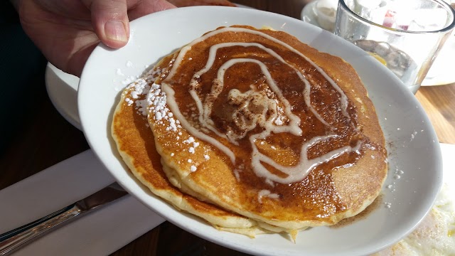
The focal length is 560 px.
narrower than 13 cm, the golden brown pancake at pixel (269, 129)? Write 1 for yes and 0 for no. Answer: 0
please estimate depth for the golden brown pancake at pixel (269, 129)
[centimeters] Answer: 39.9 cm
